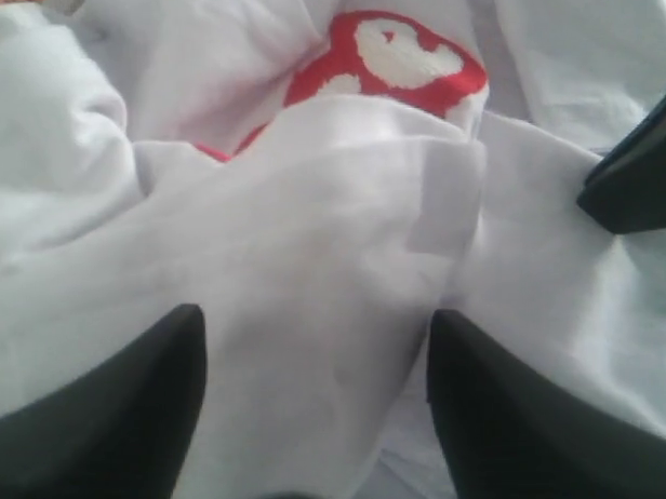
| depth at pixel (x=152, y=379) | 9 cm. |
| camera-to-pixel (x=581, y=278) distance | 20 cm. |
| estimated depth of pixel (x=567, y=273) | 20 cm. |
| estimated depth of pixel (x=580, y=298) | 19 cm. |
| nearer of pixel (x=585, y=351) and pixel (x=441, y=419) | Pixel (x=441, y=419). |
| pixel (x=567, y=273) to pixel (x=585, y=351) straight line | 3 cm. |
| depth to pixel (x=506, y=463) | 8 cm. |
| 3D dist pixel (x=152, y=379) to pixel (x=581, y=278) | 16 cm. |
